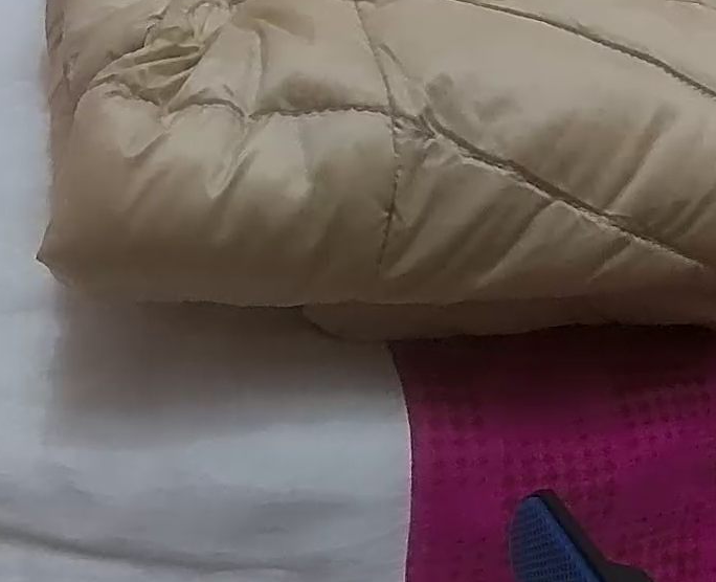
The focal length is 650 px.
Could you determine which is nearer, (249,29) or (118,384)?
(249,29)

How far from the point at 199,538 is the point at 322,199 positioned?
8.6cm

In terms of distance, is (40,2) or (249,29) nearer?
(249,29)

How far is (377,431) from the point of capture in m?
0.158

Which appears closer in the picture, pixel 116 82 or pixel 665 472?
pixel 116 82

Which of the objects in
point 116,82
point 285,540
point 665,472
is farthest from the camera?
point 665,472

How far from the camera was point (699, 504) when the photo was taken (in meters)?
0.179

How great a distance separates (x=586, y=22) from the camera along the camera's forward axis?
14.6 cm

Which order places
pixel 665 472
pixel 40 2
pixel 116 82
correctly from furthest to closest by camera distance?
pixel 40 2 → pixel 665 472 → pixel 116 82

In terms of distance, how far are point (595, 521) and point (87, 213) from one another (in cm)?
15.3

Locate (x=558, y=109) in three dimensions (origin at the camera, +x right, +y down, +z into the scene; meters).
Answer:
(0.044, -0.039, 0.132)

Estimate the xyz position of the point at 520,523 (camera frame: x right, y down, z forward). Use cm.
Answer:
(3.1, 4.1, 11.0)

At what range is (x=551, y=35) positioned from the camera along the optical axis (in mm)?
141

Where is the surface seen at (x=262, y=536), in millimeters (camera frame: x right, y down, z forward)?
(-22, 59, 147)

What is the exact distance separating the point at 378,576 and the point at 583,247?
92 millimetres

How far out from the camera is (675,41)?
0.499ft

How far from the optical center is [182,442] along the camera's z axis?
0.151m

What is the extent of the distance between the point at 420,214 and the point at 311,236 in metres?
0.022

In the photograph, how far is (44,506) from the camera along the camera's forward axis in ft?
0.464

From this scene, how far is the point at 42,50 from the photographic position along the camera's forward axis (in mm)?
237

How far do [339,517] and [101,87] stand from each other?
0.368 feet

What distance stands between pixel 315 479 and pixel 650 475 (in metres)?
0.102

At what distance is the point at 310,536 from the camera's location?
149 mm
